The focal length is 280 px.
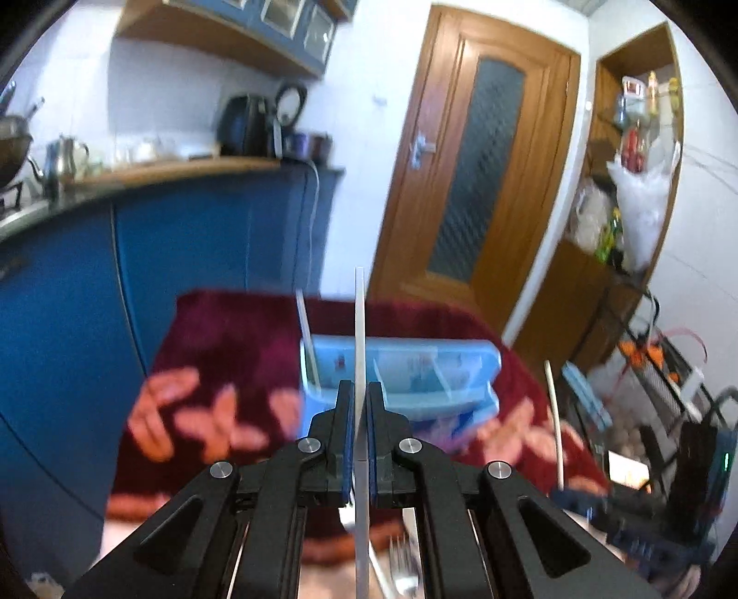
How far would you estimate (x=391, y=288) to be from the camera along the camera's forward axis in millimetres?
1613

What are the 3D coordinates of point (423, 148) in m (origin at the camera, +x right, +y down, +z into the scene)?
(0.301, -0.829, 1.213)

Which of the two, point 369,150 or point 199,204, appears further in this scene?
point 369,150

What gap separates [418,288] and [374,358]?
137.6 centimetres

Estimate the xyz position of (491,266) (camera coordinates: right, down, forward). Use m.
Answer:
(0.696, -0.267, 1.423)

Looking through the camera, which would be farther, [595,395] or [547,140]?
[547,140]

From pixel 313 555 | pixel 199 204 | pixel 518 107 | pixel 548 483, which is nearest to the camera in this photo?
pixel 313 555

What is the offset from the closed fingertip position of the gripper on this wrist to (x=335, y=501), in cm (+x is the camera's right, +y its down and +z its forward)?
(-0.7, 1.5, -6.6)

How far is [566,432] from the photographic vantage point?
318 millimetres

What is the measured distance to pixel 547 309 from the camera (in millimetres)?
1139

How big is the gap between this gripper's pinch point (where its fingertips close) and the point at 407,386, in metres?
0.154

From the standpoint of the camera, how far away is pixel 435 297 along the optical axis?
5.182ft

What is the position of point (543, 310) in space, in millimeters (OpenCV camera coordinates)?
(874, -26, 1184)

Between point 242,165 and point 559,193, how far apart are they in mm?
1459

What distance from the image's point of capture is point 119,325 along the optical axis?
43.1cm

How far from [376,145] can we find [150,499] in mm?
1557

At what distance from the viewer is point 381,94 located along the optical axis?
1.139m

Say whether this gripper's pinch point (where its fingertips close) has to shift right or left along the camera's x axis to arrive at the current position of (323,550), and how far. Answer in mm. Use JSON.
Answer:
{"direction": "left", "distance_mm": 32}

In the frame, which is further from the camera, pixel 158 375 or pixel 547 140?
pixel 547 140

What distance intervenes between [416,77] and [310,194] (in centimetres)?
83.7

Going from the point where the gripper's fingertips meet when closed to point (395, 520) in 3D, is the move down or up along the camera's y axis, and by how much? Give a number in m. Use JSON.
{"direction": "down", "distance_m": 0.147}

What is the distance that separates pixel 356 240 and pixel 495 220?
30.30 inches

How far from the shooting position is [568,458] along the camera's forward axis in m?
0.276

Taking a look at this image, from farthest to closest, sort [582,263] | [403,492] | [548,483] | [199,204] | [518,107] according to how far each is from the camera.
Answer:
[518,107] > [582,263] > [199,204] > [548,483] > [403,492]

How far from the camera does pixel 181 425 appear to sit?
0.240m

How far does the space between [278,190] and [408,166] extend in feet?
2.353

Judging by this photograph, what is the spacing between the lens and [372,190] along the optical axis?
1.409 m
